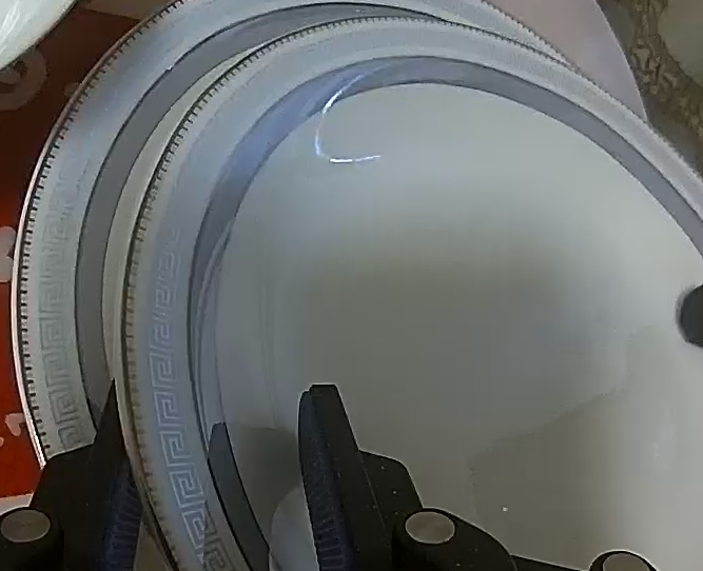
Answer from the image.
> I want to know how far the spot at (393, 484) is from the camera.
Close to 9.4 cm.
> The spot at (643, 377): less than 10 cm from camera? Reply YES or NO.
NO.
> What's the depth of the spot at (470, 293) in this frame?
The camera is 16.0 cm from the spot at (470, 293).
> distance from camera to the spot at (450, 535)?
I'd estimate 8.0 cm.
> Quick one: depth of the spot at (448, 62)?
The camera is 15.5 cm from the spot at (448, 62).
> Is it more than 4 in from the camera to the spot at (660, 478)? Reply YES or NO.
YES.
